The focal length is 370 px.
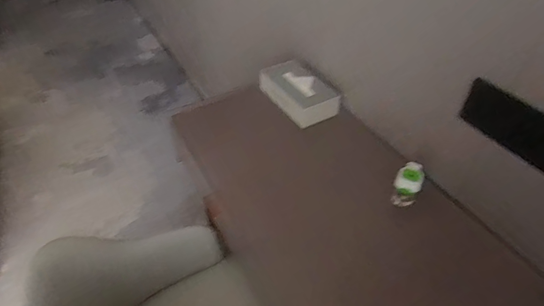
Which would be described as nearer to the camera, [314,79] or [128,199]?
[314,79]

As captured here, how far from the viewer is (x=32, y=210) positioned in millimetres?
1675

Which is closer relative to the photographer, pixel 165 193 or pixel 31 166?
pixel 31 166

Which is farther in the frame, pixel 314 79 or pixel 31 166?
pixel 31 166

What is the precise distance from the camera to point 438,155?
84.5 centimetres

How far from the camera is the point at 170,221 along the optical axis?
1483mm

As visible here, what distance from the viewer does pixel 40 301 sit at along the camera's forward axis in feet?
1.965

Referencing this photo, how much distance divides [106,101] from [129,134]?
0.290m

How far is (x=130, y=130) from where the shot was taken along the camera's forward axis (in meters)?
2.059

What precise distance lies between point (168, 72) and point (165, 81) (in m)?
0.061

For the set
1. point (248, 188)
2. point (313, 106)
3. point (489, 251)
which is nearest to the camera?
point (489, 251)

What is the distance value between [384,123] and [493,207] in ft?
1.116

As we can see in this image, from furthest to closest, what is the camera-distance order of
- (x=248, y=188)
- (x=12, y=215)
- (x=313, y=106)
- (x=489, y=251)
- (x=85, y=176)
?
1. (x=85, y=176)
2. (x=12, y=215)
3. (x=313, y=106)
4. (x=248, y=188)
5. (x=489, y=251)

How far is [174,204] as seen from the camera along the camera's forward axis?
2.027m

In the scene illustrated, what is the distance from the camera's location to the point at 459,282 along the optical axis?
0.738m

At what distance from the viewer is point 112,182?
1.939 metres

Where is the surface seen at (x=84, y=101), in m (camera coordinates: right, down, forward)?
(-1.073, -0.294, 2.141)

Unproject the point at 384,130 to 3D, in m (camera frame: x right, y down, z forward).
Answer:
(0.304, -0.059, 0.999)

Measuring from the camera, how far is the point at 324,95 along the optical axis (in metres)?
1.010

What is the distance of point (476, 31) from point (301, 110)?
471mm

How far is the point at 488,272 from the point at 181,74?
2.155 m

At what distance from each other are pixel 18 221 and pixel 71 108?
69.9 centimetres

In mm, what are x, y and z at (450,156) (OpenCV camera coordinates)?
(394, 8, 814)
